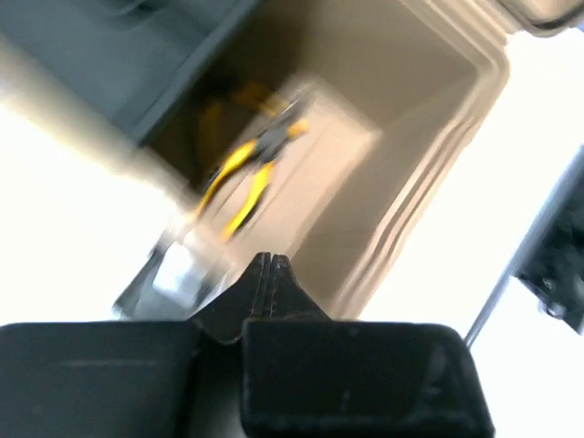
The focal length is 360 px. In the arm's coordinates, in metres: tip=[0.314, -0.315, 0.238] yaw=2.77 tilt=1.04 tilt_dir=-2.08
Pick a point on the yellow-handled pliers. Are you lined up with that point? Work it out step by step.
Yellow-handled pliers: at (262, 150)
Where the gripper would land if lowered vertically: (234, 267)
Offset right in the picture ~ 0.026 m
Offset up in the picture ~ 0.121 m
Picture right, in the arm's axes = (cos(yaw), sin(yaw)) = (cos(2.77), sin(2.77)) = (-0.932, 0.363)
Picture up, in the arm's axes = (-sin(yaw), cos(yaw)) = (-0.363, -0.932)
Move = offset right * picture right + offset up * picture up = 0.026 * (-0.932, 0.363) + 0.121 * (-0.363, -0.932) = (-0.068, -0.103) m
New position = tip + move = (0.314, -0.315) + (-0.068, -0.103) = (0.246, -0.418) m
Distance to move = sqrt((-0.068)**2 + (-0.103)**2) = 0.123 m
Lined up (within 0.02 m)? 0.123 >= 0.02, so no
